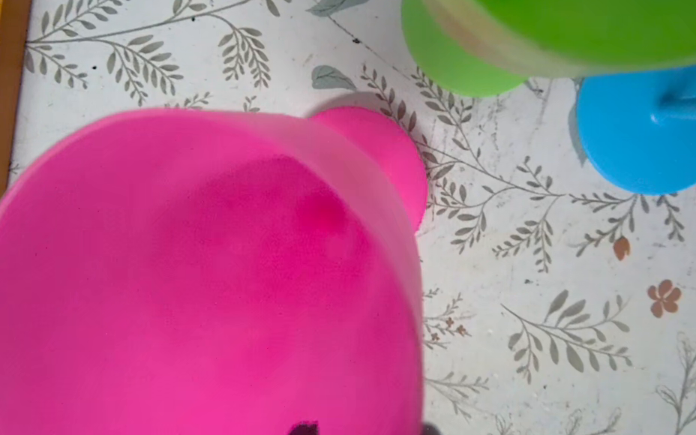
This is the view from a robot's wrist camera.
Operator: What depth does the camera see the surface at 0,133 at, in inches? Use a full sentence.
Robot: The camera sees the surface at 0,133 at a depth of 9.9 inches.
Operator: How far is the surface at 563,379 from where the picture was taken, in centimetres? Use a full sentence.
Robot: The camera is separated from the surface at 563,379 by 25.7 centimetres.
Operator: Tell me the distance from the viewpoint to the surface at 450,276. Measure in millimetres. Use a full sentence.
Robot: The camera is separated from the surface at 450,276 by 254 millimetres.
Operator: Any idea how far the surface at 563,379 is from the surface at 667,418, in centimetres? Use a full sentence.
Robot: The Euclidean distance from the surface at 563,379 to the surface at 667,418 measures 5.4 centimetres.
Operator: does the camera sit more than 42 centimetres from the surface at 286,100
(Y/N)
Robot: N.
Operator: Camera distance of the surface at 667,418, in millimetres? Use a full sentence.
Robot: Seen from the camera, the surface at 667,418 lies at a depth of 256 millimetres.
